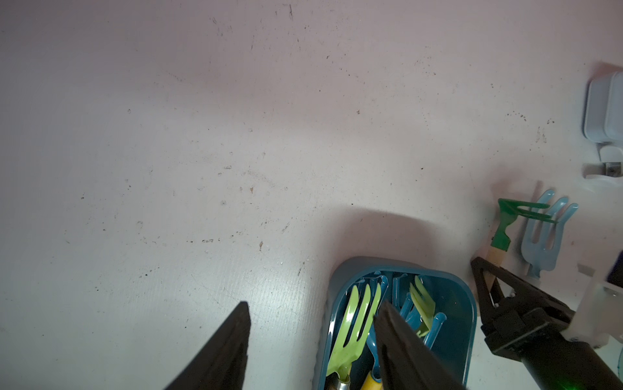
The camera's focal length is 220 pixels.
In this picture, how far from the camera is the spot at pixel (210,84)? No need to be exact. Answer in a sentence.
Relative to the camera, the spot at pixel (210,84) sits at a depth of 244 mm.
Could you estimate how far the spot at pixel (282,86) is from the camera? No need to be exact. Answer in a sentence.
Relative to the camera, the spot at pixel (282,86) sits at a depth of 256 mm.
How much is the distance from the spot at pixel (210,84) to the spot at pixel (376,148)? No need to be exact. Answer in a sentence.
The spot at pixel (210,84) and the spot at pixel (376,148) are 208 mm apart.
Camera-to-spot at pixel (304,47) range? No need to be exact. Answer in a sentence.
The image puts the spot at pixel (304,47) at a depth of 259 mm.
